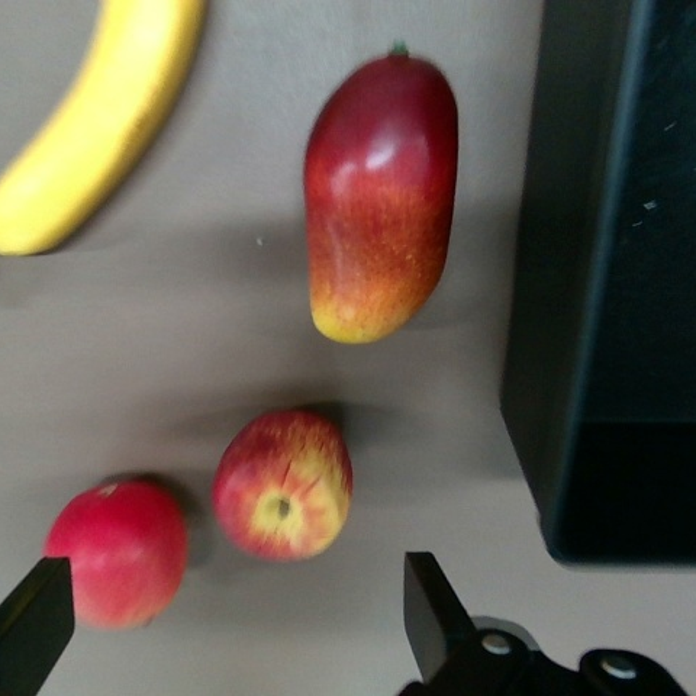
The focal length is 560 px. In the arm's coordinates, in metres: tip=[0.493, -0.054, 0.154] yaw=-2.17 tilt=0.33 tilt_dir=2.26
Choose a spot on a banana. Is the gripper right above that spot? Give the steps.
Banana: at (94, 126)
Going straight down, the gripper lands at: (282, 358)
Error right in the image ≈ -0.074 m
Error up in the image ≈ 0.119 m
Image right, in the arm's axes = (cos(yaw), sin(yaw)) = (cos(-2.17), sin(-2.17)) = (-0.564, -0.826)
Image up, in the arm's axes = (-sin(yaw), cos(yaw)) = (0.826, -0.564)
Move = error right × image right + error up × image up = -0.074 × (-0.564, -0.826) + 0.119 × (0.826, -0.564) = (0.140, -0.006) m
Target = tip + move = (0.493, -0.054) + (0.140, -0.006) = (0.633, -0.060) m
Length of the move = √(0.140² + (-0.006)²) = 0.140 m
Lined up (within 0.02 m)? 0.140 ≥ 0.02, so no
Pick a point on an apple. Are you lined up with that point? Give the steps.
Apple: at (283, 486)
Going straight down, the gripper lands at: (282, 358)
Error right in the image ≈ 0.004 m
Error up in the image ≈ -0.037 m
Image right, in the arm's axes = (cos(yaw), sin(yaw)) = (cos(-2.17), sin(-2.17)) = (-0.564, -0.826)
Image up, in the arm's axes = (-sin(yaw), cos(yaw)) = (0.826, -0.564)
Move = error right × image right + error up × image up = 0.004 × (-0.564, -0.826) + (-0.037) × (0.826, -0.564) = (-0.033, 0.018) m
Target = tip + move = (0.493, -0.054) + (-0.033, 0.018) = (0.460, -0.036) m
Length of the move = √((-0.033)² + 0.018²) = 0.038 m
Lined up (within 0.02 m)? 0.038 ≥ 0.02, so no
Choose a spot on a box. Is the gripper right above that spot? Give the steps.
Box: at (635, 277)
Going straight down, the gripper lands at: (282, 358)
Error right in the image ≈ 0.173 m
Error up in the image ≈ 0.044 m
Image right, in the arm's axes = (cos(yaw), sin(yaw)) = (cos(-2.17), sin(-2.17)) = (-0.564, -0.826)
Image up, in the arm's axes = (-sin(yaw), cos(yaw)) = (0.826, -0.564)
Move = error right × image right + error up × image up = 0.173 × (-0.564, -0.826) + 0.044 × (0.826, -0.564) = (-0.061, -0.168) m
Target = tip + move = (0.493, -0.054) + (-0.061, -0.168) = (0.432, -0.222) m
Length of the move = √((-0.061)² + (-0.168)²) = 0.179 m
Lined up (within 0.02 m)? 0.179 ≥ 0.02, so no
